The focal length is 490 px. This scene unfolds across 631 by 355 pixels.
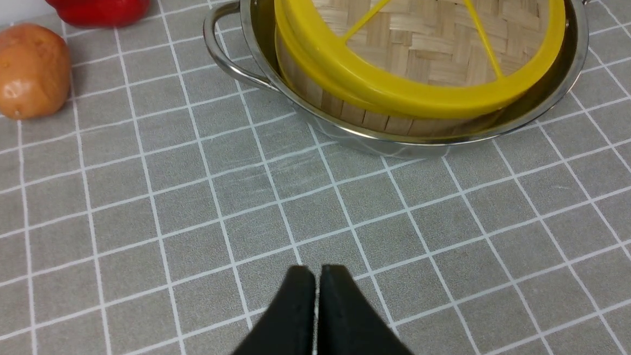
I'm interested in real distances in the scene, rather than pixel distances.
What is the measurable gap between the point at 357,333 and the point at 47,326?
327 millimetres

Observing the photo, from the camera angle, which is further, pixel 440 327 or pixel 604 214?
pixel 604 214

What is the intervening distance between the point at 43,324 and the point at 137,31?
10.91 inches

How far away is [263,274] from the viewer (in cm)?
36.1

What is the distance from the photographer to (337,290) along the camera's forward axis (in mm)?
100

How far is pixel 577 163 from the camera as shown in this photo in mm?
418

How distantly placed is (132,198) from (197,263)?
7.8cm

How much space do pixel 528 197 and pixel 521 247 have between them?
1.78 inches

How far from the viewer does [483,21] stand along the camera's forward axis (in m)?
0.37

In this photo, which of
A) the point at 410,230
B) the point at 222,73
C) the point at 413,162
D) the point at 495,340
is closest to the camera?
the point at 495,340

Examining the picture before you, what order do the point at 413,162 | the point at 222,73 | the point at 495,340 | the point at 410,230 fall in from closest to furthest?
the point at 495,340 → the point at 410,230 → the point at 413,162 → the point at 222,73

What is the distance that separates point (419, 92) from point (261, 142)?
14.2cm

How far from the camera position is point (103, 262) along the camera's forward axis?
1.183 feet

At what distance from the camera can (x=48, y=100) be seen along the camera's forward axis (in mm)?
399

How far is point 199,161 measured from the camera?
0.41 meters

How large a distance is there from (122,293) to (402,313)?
0.657 ft

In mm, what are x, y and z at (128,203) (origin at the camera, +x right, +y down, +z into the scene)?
(-147, 20, 385)

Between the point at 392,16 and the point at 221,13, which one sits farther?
the point at 221,13

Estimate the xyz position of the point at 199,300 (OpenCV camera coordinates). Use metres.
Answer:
(-0.083, 0.088, 0.350)

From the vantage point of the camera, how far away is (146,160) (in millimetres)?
404

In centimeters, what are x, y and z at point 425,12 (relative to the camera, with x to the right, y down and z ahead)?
(8.2, -12.2, 36.8)

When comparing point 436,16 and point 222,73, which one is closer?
point 436,16

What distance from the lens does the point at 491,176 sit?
16.09 inches
